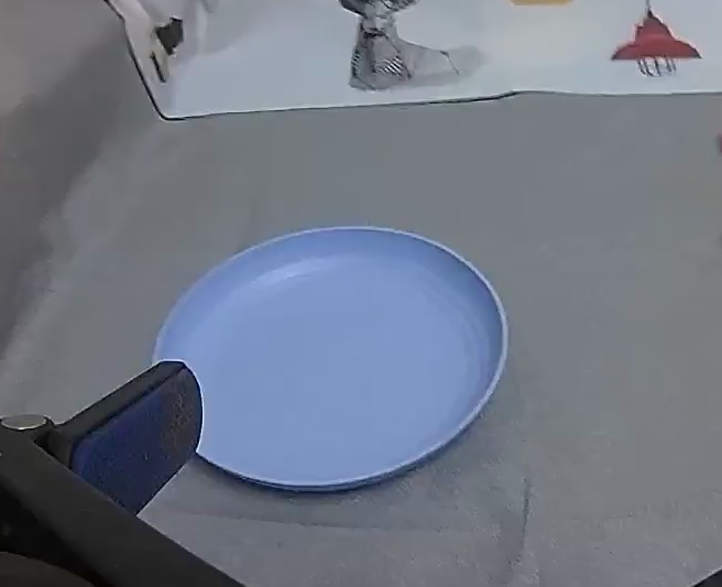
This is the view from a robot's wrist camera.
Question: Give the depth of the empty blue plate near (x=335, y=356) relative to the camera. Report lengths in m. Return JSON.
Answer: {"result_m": 0.473}

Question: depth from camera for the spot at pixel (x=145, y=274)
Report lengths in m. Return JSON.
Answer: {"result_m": 0.562}

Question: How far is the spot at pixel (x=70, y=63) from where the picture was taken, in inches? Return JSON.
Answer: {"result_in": 22.0}

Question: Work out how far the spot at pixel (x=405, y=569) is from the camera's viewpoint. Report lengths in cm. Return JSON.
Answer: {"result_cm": 37.2}

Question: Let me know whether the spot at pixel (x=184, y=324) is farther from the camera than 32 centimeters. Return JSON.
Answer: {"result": true}

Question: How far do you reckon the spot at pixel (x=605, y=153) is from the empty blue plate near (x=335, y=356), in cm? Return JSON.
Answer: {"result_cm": 26.5}

